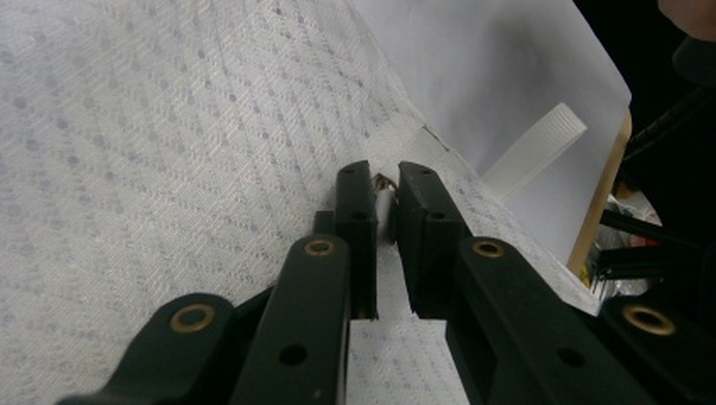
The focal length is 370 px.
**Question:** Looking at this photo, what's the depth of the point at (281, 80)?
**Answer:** 4.4 in

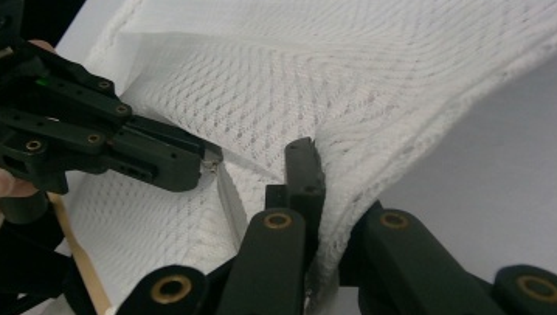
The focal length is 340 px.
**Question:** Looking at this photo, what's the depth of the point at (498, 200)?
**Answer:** 4.4 in

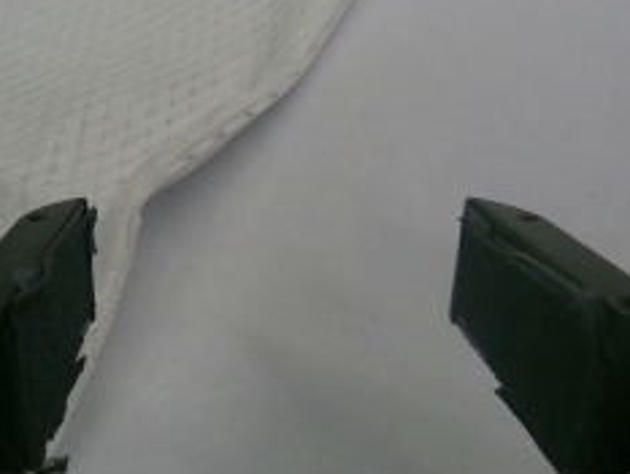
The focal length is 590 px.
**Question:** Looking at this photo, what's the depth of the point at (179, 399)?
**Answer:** 5.8 in

